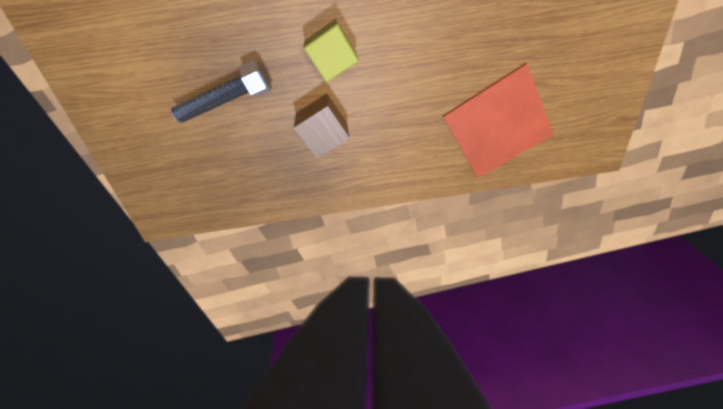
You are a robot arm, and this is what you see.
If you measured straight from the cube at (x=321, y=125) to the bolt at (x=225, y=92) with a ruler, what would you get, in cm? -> Around 8.5 cm
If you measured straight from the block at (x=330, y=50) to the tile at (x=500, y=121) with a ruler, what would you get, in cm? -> Around 18.5 cm
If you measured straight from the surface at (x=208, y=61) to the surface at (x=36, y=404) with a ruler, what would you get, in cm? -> Around 210.7 cm
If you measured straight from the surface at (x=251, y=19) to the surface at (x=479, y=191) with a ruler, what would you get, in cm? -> Around 28.8 cm
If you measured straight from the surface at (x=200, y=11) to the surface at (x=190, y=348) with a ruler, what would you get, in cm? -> Around 152.9 cm
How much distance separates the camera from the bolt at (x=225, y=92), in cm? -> Around 30.4 cm
